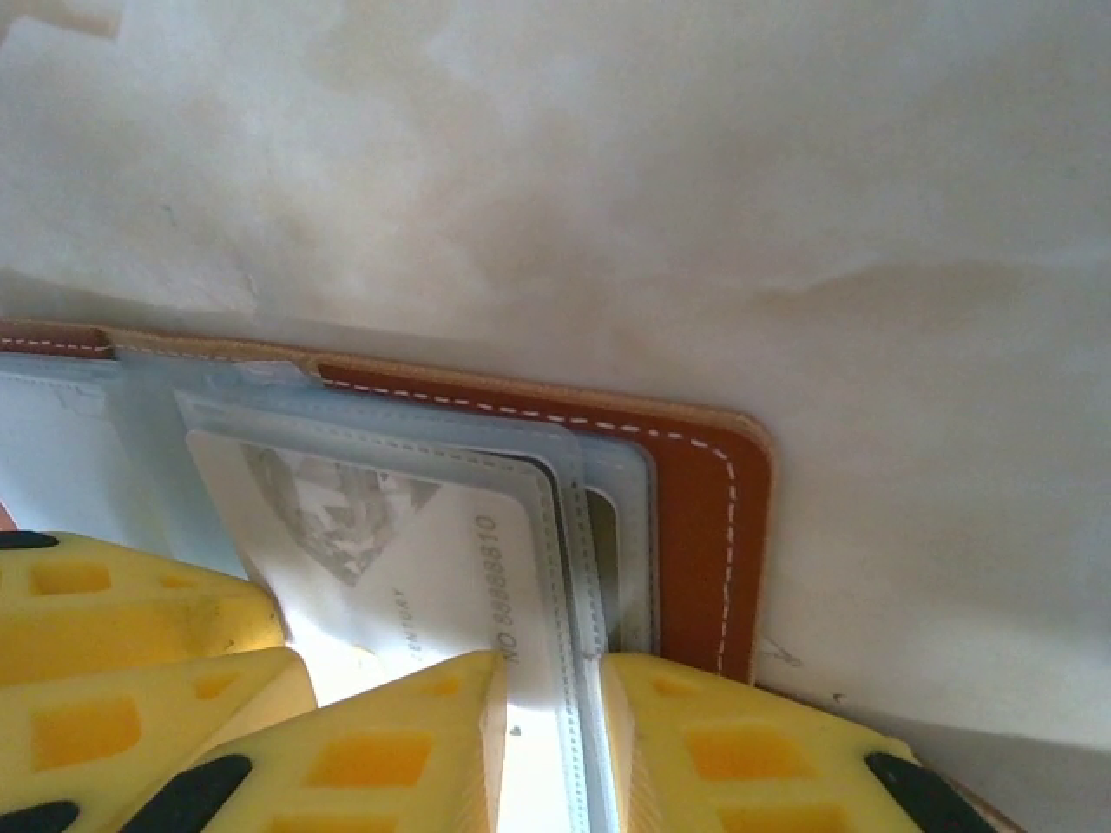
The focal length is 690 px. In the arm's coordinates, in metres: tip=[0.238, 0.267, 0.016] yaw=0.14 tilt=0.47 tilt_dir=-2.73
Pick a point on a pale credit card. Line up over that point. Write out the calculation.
Pale credit card: at (400, 556)
Where the gripper would land: (563, 675)
Offset right in the picture ≈ -0.024 m
Offset up in the picture ≈ 0.015 m
Picture right, in the arm's axes = (cos(yaw), sin(yaw)) = (cos(0.14), sin(0.14)) = (0.990, 0.140)
Picture up, in the arm's axes = (-sin(yaw), cos(yaw)) = (-0.140, 0.990)
Move = offset right * picture right + offset up * picture up = -0.024 * (0.990, 0.140) + 0.015 * (-0.140, 0.990) = (-0.026, 0.011) m
Target = tip + move = (0.238, 0.267) + (-0.026, 0.011) = (0.212, 0.278) m
Distance to move = sqrt((-0.026)^2 + 0.011^2) = 0.028 m
Lined up before moving (within 0.02 m)? 0.028 >= 0.02, so no
